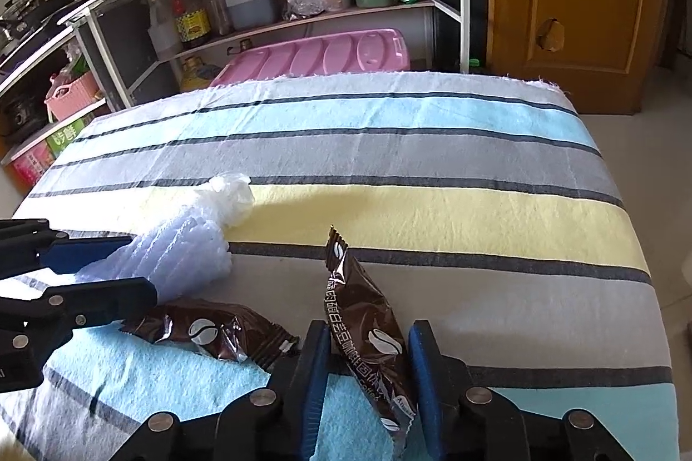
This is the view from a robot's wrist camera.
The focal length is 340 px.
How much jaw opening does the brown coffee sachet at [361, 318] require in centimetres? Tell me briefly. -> The brown coffee sachet at [361, 318] is approximately 2.3 centimetres in width.
